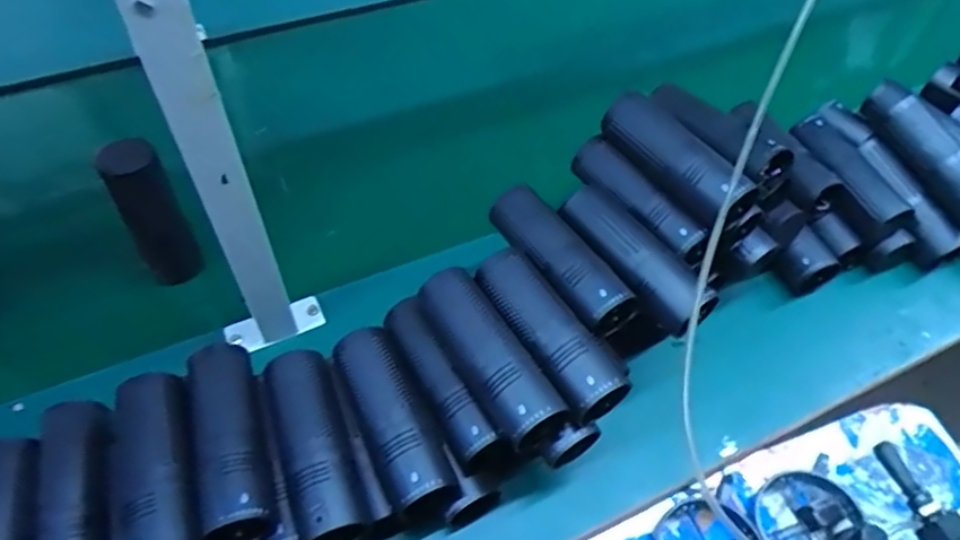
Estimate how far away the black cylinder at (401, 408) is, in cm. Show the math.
Edge pixels: (353, 331), (427, 506)
Real span: about 16.5 cm
Span in the image = sqrt((427 - 353)^2 + (506 - 331)^2) = 190 px
Focal length: about 670 px
Distance from the camera = focal length * real span / span in the image = 670 * 16.5 / 190 = 58.2 cm
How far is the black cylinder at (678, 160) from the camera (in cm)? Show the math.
Edge pixels: (610, 105), (741, 215)
Real span: about 16.0 cm
Span in the image = sqrt((741 - 610)^2 + (215 - 105)^2) = 171 px
Distance from the camera = focal length * real span / span in the image = 670 * 16.0 / 171 = 62.7 cm
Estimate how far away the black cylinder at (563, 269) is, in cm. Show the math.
Edge pixels: (502, 194), (622, 323)
Real span: about 16.4 cm
Span in the image = sqrt((622 - 502)^2 + (323 - 194)^2) = 176 px
Distance from the camera = focal length * real span / span in the image = 670 * 16.4 / 176 = 62.4 cm
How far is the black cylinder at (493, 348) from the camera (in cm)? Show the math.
Edge pixels: (430, 278), (546, 437)
Real span: about 16.5 cm
Span in the image = sqrt((546 - 430)^2 + (437 - 278)^2) = 197 px
Distance from the camera = focal length * real span / span in the image = 670 * 16.5 / 197 = 56.1 cm
